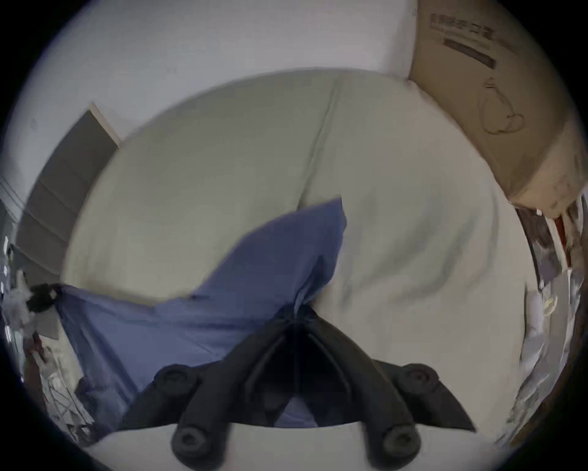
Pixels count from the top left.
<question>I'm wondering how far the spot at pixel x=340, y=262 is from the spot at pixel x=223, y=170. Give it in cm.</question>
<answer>The distance from the spot at pixel x=223, y=170 to the spot at pixel x=340, y=262 is 19.4 cm.</answer>
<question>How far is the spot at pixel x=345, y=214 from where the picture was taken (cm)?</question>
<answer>From the viewpoint of this photo, the spot at pixel x=345, y=214 is 16.6 cm away.</answer>
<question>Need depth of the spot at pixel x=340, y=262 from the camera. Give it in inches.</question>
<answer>The camera sees the spot at pixel x=340, y=262 at a depth of 5.8 in.</answer>
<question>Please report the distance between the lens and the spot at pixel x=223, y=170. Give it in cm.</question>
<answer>The z-distance from the camera to the spot at pixel x=223, y=170 is 21.9 cm.</answer>
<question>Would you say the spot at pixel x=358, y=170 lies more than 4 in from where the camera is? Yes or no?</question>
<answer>Yes.</answer>
